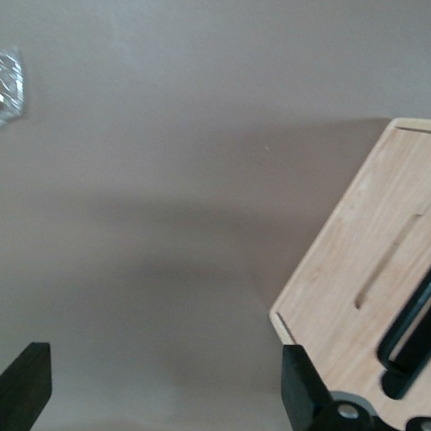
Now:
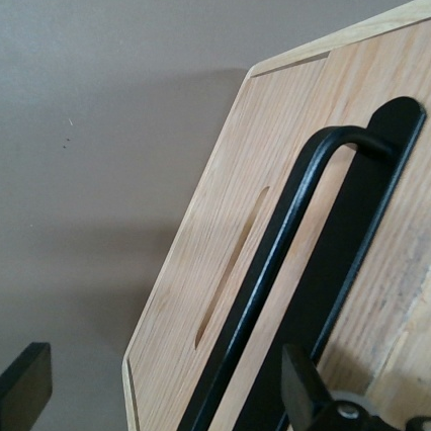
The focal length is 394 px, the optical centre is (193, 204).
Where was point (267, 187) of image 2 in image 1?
[418, 214]
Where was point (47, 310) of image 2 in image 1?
[226, 271]
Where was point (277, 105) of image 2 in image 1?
[426, 160]
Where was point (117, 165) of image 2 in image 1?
[290, 178]
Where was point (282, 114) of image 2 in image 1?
out of view
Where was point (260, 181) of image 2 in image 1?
[410, 209]
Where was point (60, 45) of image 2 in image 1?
[267, 95]
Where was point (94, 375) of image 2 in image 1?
[247, 320]
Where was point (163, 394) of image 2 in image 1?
[325, 332]
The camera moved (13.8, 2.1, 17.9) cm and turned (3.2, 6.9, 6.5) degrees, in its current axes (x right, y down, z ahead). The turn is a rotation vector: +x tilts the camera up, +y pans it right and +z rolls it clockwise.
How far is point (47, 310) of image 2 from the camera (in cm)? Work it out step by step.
Match in image 1: (226, 271)
Lens distortion: small
Corrected for the turn = (226, 271) rotated by (-3.2, -6.9, -6.5) degrees = (187, 292)
Shift in x = 187 - 47 = 140 px
Pixels from centre = 187 - 193 = -6 px
Depth = (focal length * move right - pixels from centre * move ahead) / shift = (394 * 13.8 - (-6) * 17.9) / 140 = (5437.2 - (-107.4)) / 140 = 5544.6 / 140 = 39.6 cm
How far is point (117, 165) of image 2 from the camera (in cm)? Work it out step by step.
Match in image 1: (290, 178)
Lens distortion: small
Corrected for the turn = (290, 178) rotated by (-3.2, -6.9, -6.5) degrees = (239, 192)
Shift in x = 239 - 117 = 122 px
Pixels from centre = 239 - 193 = 46 px
Depth = (focal length * move right - pixels from centre * move ahead) / shift = (394 * 13.8 - 46 * 17.9) / 122 = (5437.2 - 823.4) / 122 = 4613.8 / 122 = 37.8 cm
